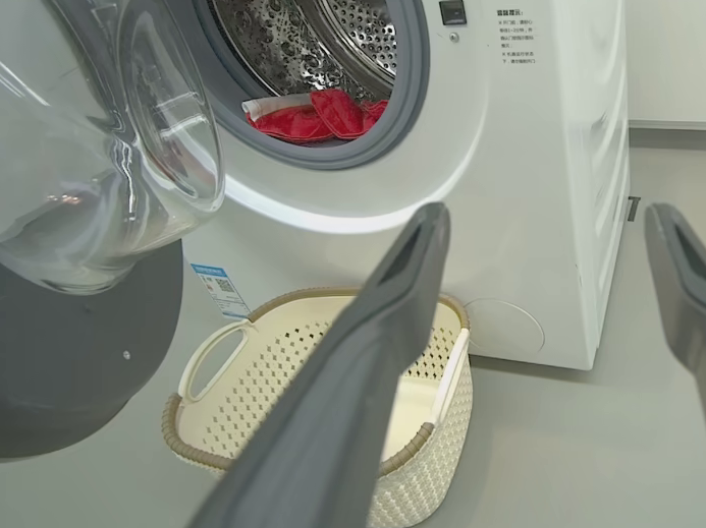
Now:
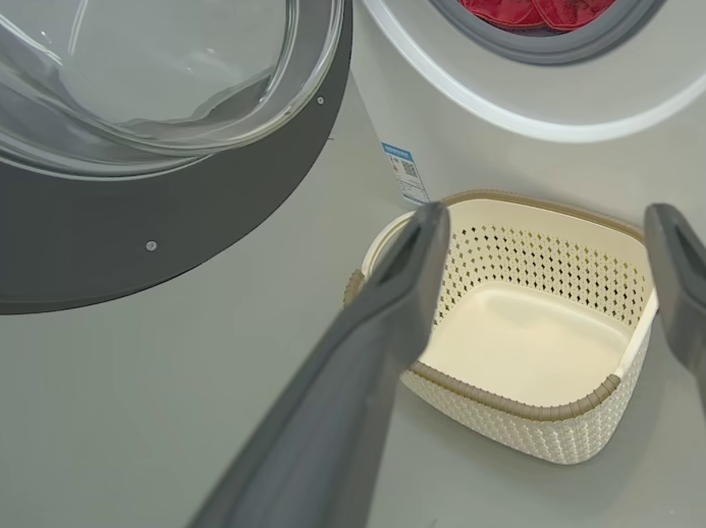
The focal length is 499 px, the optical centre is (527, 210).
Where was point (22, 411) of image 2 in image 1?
out of view
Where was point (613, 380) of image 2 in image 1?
[427, 427]
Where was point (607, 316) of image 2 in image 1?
[437, 381]
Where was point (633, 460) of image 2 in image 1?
[471, 502]
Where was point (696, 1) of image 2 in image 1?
[440, 110]
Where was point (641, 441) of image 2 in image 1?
[477, 483]
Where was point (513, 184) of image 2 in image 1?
[331, 278]
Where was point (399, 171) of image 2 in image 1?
[214, 289]
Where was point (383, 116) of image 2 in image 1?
[191, 235]
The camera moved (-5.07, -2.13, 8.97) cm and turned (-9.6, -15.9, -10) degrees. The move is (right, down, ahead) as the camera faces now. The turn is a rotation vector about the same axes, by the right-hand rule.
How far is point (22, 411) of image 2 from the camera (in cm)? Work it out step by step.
Match in image 1: out of view, so can't triangulate
Depth ≈ 57.4 cm
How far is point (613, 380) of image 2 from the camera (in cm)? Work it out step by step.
Match in image 1: (427, 427)
Lens distortion: small
Corrected for the turn = (427, 427) rotated by (9.6, 15.9, 10) degrees = (542, 322)
Shift in x = 542 − 613 = -71 px
Pixels from centre = 542 − 527 = 15 px
Depth = (focal length × move right − pixels from centre × move ahead) / shift = (499 × (-5.07) − 15 × 8.97) / (-71) = (-2529.93 − 134.55) / (-71) = -2664.48 / (-71) = 37.5 cm
